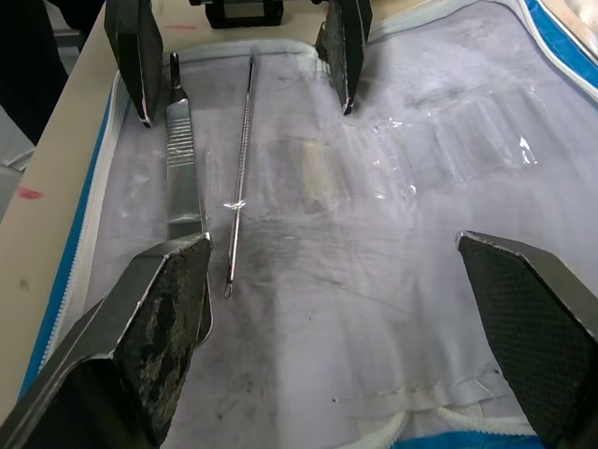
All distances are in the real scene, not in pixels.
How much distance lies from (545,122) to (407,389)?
4.00 inches

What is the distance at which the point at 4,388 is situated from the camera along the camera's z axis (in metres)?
0.092

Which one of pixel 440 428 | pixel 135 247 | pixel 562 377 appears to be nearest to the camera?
pixel 562 377

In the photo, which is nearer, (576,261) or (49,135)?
(576,261)

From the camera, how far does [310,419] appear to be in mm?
85

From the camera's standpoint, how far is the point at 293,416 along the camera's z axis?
85 millimetres

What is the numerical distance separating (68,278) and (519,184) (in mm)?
141

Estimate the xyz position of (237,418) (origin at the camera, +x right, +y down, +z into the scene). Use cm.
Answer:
(-1.4, 4.6, 8.4)

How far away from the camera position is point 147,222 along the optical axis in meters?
0.113

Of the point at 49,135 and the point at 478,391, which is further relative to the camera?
the point at 49,135

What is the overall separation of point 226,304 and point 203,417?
2.8 centimetres

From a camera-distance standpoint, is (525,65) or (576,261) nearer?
(576,261)

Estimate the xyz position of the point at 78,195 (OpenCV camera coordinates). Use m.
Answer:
(-0.076, -0.009, 0.125)

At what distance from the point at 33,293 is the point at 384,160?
0.117 m

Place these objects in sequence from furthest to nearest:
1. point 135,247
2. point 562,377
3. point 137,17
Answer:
point 137,17 > point 135,247 > point 562,377

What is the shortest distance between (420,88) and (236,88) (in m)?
0.073

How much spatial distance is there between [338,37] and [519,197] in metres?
0.088

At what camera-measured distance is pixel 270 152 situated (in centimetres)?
13.0

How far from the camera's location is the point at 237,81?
0.151 metres

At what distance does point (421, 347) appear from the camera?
0.095 meters

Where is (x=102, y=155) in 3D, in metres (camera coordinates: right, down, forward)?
(-0.069, -0.022, 0.127)

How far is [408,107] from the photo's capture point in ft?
0.451

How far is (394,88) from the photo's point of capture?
143 mm
